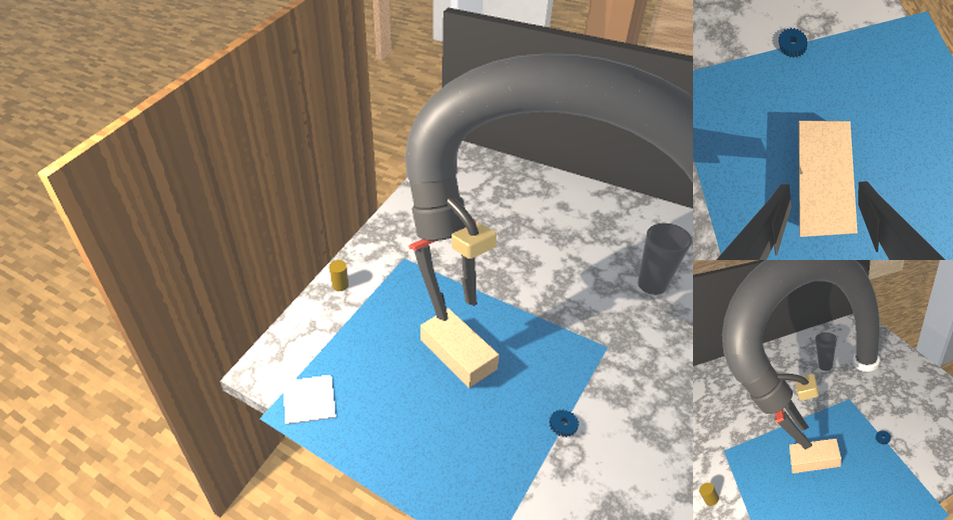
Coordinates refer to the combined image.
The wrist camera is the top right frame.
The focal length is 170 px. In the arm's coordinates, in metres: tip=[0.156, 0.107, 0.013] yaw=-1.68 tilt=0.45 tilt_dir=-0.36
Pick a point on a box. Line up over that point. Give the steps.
Box: pixel (826, 179)
Spot straight below the gripper: (818, 191)
Offset right in the image ≈ 0.008 m
Offset up in the image ≈ 0.012 m
Image right, in the arm's axes = (cos(yaw), sin(yaw)) = (cos(-1.68), sin(-1.68)) = (-0.109, -0.994)
Image up, in the arm's axes = (-sin(yaw), cos(yaw)) = (0.994, -0.109)
Move = offset right × image right + offset up × image up = 0.008 × (-0.109, -0.994) + 0.012 × (0.994, -0.109) = (0.011, -0.009) m
Goal = tip + move = (0.156, 0.107) + (0.011, -0.009) = (0.167, 0.098) m
Distance to move = √(0.011² + (-0.009)²) = 0.014 m
Already lined up (within 0.02 m)? 0.014 < 0.02, so yes
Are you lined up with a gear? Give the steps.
Gear: pixel (793, 37)
Spot straight below the gripper: (818, 191)
Offset right in the image ≈ -0.028 m
Offset up in the image ≈ 0.210 m
Image right, in the arm's axes = (cos(yaw), sin(yaw)) = (cos(-1.68), sin(-1.68)) = (-0.109, -0.994)
Image up, in the arm's axes = (-sin(yaw), cos(yaw)) = (0.994, -0.109)
Move = offset right × image right + offset up × image up = -0.028 × (-0.109, -0.994) + 0.210 × (0.994, -0.109) = (0.212, 0.005) m
Goal = tip + move = (0.156, 0.107) + (0.212, 0.005) = (0.368, 0.112) m
Distance to move = √(0.212² + 0.005²) = 0.212 m
Lined up (within 0.02 m)? 0.212 ≥ 0.02, so no
